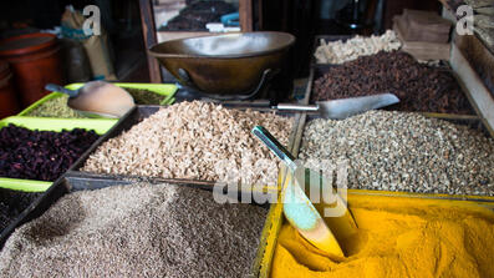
Prompt: For this photo, is the pile of lentils at pixel (410, 153) or the plastic container at pixel (146, 86) closer to the camera?
Response: pile of lentils

Prompt: Checking: how far is the dark spice pile at pixel (396, 82) from my camera right now? In cm, please. Just the number.
Response: 146.9

Prompt: Let me check the distance from the dark spice pile at pixel (396, 82) to the pile of lentils at pixel (410, 153). In cm, please. Just the number.
Response: 38.1

Prompt: Along the viewing direction, how far away is pixel (433, 147)? In cm, please. Just the number.
Response: 116.5

Prompt: Give an estimate of the distance between the large metal bowl at pixel (224, 60) and the brown grain pile at pixel (194, 146). In cm, please. Just the number.
Response: 30.8

